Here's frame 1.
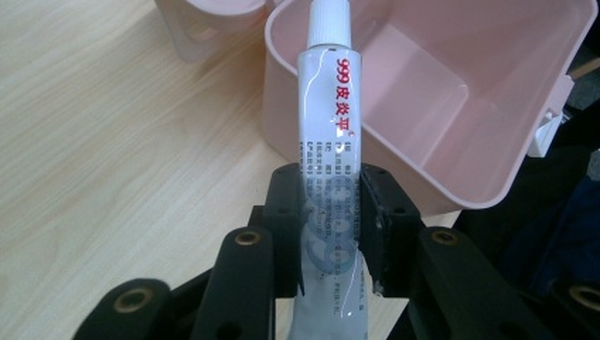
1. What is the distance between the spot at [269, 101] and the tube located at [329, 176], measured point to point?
0.128 m
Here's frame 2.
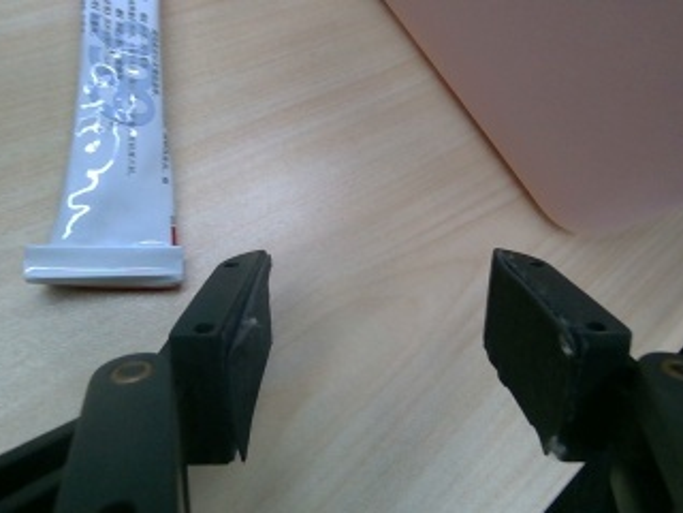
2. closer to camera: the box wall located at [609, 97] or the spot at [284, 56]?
The box wall located at [609, 97]
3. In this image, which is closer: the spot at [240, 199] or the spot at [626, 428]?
The spot at [626, 428]
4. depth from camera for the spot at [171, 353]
0.068 m
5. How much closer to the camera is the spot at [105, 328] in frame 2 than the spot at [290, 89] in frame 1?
0.060 m
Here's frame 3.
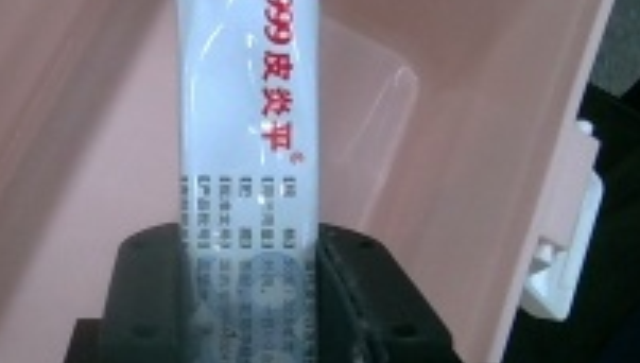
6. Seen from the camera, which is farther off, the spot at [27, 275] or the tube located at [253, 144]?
The spot at [27, 275]
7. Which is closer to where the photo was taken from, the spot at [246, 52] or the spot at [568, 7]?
The spot at [246, 52]
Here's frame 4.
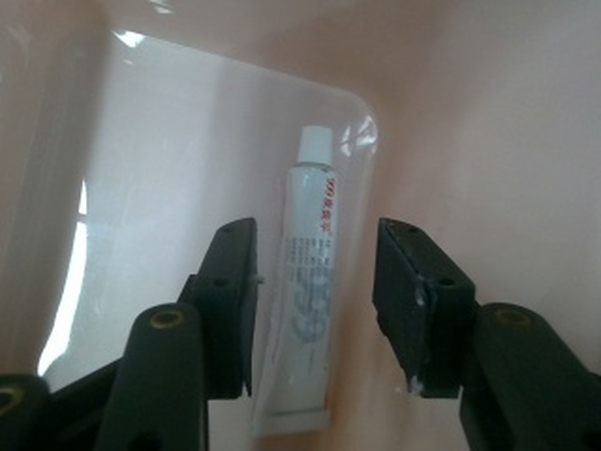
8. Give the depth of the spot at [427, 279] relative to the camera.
0.077 m
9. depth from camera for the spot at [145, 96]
0.166 m
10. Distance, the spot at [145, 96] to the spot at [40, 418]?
0.142 m
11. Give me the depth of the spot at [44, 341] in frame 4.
0.156 m
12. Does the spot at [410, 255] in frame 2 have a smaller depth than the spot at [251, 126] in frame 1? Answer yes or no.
Yes
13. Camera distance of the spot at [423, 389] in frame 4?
0.078 m
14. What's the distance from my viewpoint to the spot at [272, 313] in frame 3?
0.099 m
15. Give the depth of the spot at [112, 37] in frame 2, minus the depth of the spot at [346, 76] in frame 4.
-0.050 m
